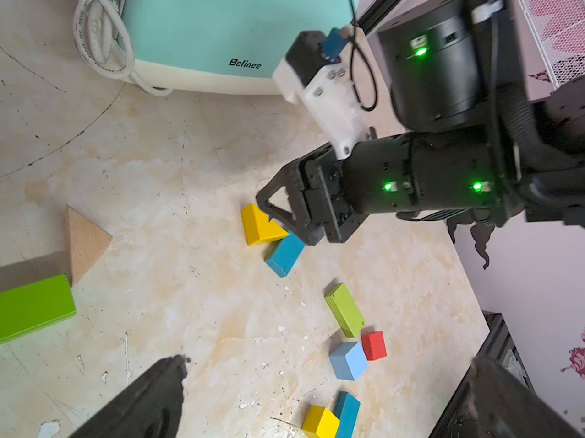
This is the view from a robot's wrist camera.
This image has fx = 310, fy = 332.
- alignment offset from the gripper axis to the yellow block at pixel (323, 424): Right 0.1 inches; down 9.8 inches.
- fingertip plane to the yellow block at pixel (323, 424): 4.9 inches.
